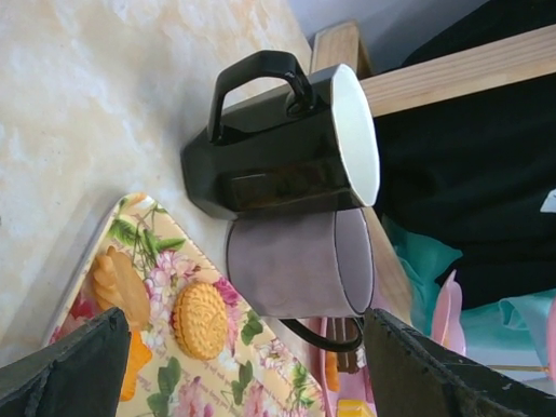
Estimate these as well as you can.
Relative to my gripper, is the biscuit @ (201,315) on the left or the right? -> Left, as far as I can tell.
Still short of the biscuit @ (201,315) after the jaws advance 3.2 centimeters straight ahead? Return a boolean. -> True
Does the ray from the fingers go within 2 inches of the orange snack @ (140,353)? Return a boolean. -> False
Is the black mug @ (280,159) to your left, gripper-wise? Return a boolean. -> False
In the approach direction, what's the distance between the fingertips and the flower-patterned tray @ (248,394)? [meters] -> Approx. 0.06 meters.
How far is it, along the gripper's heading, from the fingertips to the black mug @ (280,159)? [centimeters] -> Looks like 13 centimeters.
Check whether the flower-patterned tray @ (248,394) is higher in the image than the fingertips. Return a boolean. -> False.
